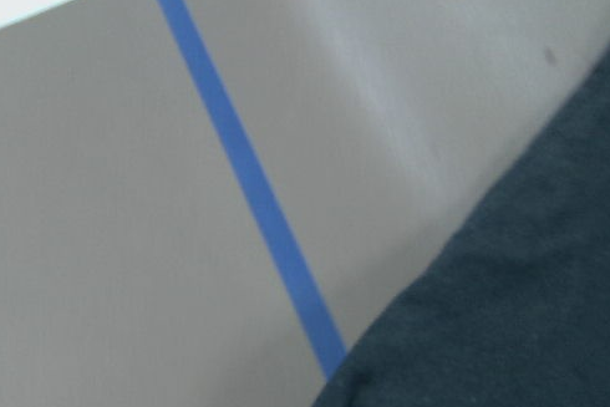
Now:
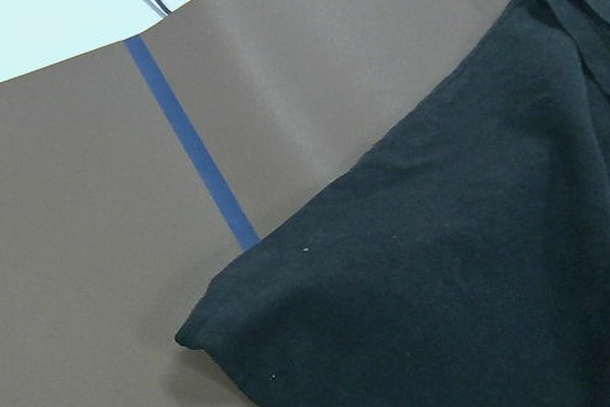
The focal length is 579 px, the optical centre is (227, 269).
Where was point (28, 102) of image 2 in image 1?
[23, 73]
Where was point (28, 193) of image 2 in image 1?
[9, 192]
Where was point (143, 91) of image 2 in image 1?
[168, 56]
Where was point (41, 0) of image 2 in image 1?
out of view
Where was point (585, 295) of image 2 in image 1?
out of view
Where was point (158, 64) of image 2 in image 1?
[191, 19]
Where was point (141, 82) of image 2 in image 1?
[166, 44]
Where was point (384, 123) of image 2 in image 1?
[505, 98]
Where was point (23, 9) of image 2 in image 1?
out of view
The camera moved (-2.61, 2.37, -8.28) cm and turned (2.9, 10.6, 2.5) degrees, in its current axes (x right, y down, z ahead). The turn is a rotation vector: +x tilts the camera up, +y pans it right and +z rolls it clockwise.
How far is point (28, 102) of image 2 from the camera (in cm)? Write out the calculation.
In image 1: (23, 73)
Lens distortion: small
Without the rotation = (23, 73) rotated by (-2.9, -10.6, -2.5) degrees = (-111, 101)
Shift in x = -111 - 28 = -139 px
Pixels from centre = -111 - 227 = -338 px
Depth = (focal length * move right - pixels from centre * move ahead) / shift = (579 * (-2.61) - (-338) * (-8.28)) / (-139) = (-1511.19 - 2798.64) / (-139) = -4309.83 / (-139) = 31.0 cm
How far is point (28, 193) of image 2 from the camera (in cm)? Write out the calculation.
In image 1: (9, 192)
Lens distortion: small
Without the rotation = (9, 192) rotated by (-2.9, -10.6, -2.5) degrees = (-125, 229)
Shift in x = -125 - 28 = -153 px
Pixels from centre = -125 - 227 = -352 px
Depth = (focal length * move right - pixels from centre * move ahead) / shift = (579 * (-2.61) - (-352) * (-8.28)) / (-153) = (-1511.19 - 2914.56) / (-153) = -4425.75 / (-153) = 28.9 cm
